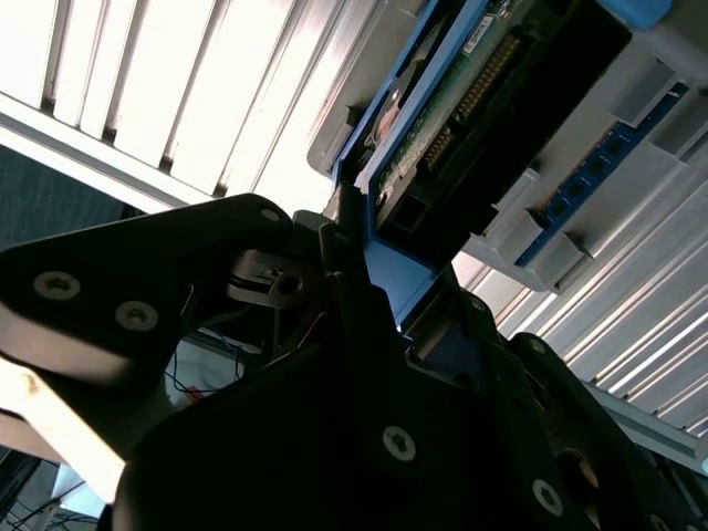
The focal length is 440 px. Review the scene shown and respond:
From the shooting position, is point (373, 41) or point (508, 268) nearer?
point (373, 41)

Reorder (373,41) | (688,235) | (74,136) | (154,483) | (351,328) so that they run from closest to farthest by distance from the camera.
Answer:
1. (154,483)
2. (351,328)
3. (373,41)
4. (74,136)
5. (688,235)

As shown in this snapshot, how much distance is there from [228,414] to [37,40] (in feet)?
0.983

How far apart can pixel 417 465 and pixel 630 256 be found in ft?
1.062

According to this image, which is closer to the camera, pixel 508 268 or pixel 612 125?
pixel 612 125

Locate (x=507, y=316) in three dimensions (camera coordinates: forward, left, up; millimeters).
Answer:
(351, -124, -43)

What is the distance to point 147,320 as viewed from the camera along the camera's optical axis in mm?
70

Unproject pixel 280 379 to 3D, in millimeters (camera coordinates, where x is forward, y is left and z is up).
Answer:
(73, 12, -20)

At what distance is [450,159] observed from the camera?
0.114 meters

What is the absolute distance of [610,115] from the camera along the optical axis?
0.262m

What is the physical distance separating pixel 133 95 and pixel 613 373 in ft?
1.413

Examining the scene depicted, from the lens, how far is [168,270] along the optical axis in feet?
0.265

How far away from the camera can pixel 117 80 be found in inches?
10.58

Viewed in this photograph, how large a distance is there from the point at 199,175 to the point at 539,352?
10.06 inches

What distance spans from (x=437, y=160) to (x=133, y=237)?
76 mm

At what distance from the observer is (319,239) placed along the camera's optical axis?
116mm

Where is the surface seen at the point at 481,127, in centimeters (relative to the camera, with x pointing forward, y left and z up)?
(10.8, -3.2, 3.3)

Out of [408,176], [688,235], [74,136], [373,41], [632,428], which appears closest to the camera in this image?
[408,176]

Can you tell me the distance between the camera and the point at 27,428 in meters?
0.073

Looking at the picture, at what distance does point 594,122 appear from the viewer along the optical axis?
265 millimetres

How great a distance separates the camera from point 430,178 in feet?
0.387

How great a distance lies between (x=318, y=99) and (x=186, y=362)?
1230 millimetres

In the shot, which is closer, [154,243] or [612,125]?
[154,243]
